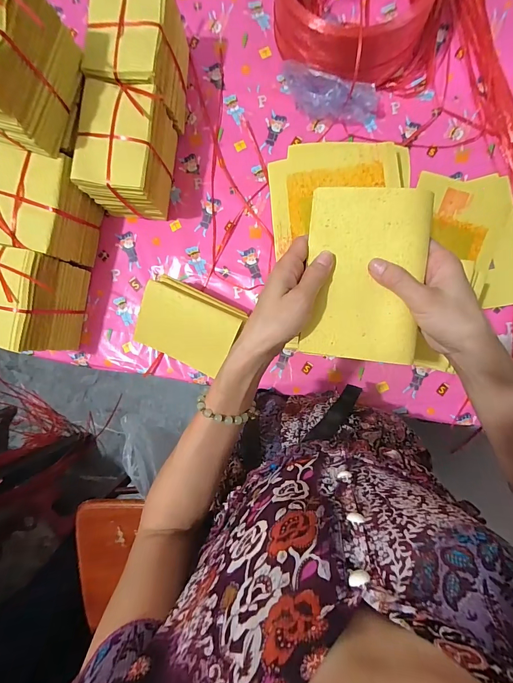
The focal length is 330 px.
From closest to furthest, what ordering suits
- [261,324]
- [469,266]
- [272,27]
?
[261,324], [469,266], [272,27]

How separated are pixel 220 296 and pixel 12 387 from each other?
52.34 inches

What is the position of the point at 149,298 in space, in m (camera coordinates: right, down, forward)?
(-0.169, -0.069, 0.518)

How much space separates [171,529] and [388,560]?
8.33 inches

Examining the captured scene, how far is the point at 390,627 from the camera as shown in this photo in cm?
17.1

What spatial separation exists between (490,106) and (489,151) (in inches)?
3.05

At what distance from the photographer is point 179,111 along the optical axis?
60.5 cm

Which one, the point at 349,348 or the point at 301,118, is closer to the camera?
the point at 349,348

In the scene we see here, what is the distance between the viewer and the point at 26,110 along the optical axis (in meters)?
0.444

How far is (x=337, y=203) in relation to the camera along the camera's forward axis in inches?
12.28

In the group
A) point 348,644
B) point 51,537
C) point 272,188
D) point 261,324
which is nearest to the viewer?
point 348,644

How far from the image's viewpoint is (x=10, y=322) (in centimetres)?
51.4

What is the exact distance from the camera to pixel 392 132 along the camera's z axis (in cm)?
61.0

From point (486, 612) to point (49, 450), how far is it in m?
1.461

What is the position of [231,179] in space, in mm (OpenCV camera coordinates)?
(-49, -312, 631)

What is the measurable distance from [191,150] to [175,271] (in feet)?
0.779

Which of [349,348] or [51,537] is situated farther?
[51,537]

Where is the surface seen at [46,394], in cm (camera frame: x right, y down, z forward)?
(-93.9, 23.6, 146.2)

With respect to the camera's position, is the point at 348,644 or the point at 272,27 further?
the point at 272,27

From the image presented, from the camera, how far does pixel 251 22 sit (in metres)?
0.628

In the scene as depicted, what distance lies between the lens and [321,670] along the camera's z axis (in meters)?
0.154

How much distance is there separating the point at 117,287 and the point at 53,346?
6.31 inches

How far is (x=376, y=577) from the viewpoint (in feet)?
0.656
